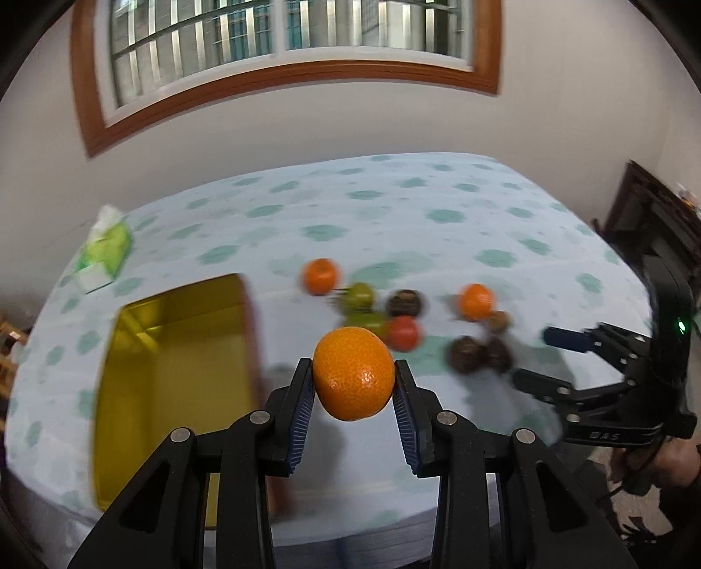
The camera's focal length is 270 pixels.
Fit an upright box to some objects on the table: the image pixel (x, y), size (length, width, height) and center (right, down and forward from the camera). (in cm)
- dark brown fruit: [465, 355], [3.3, 3.0, 2.1], [10.6, 6.7, 22.8] cm
- red tomato: [403, 333], [3.0, 2.7, 2.6], [4.9, 4.9, 24.5] cm
- dark brown fruit: [498, 321], [2.5, 1.7, 2.1], [15.5, 4.2, 25.1] cm
- green fruit: [359, 296], [2.8, 2.7, 3.2], [0.7, 2.0, 27.2] cm

